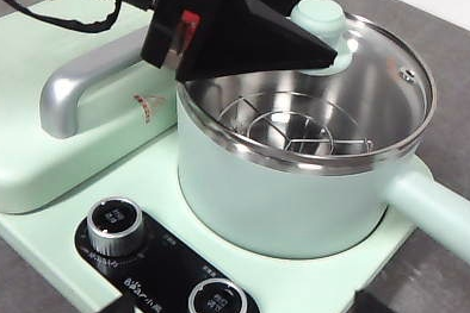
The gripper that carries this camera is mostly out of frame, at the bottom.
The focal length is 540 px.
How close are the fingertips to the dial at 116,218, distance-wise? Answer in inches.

The fingertips are 9 in from the dial at 116,218.

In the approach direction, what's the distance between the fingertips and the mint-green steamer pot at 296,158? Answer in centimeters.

16 cm along the approach axis.

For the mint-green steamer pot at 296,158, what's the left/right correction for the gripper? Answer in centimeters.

3 cm to the right to line up with the mint-green steamer pot at 296,158.

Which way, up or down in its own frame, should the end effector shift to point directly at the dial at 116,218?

To aim directly at the dial at 116,218, the end effector must shift, in its own frame, down.

